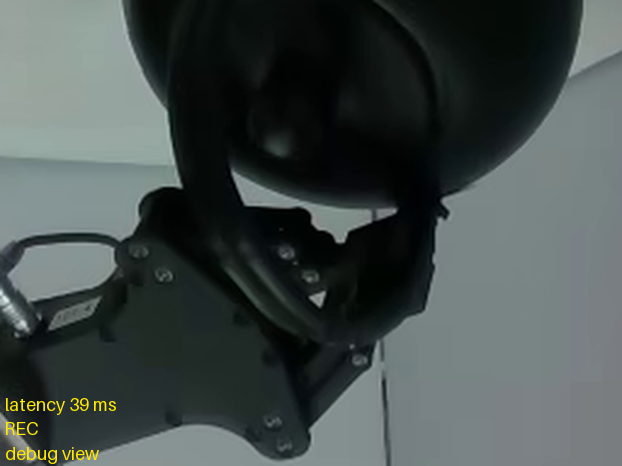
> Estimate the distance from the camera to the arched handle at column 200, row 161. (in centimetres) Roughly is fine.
~35 centimeters
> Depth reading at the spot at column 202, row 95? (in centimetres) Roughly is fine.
~35 centimeters
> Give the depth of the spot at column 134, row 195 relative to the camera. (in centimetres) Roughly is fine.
~93 centimeters
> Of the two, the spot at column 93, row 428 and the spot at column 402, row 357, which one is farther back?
the spot at column 402, row 357
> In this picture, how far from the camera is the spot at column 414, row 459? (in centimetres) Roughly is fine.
~92 centimeters
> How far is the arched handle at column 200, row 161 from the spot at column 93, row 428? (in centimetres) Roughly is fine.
~10 centimeters
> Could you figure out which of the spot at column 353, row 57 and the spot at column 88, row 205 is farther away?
the spot at column 88, row 205
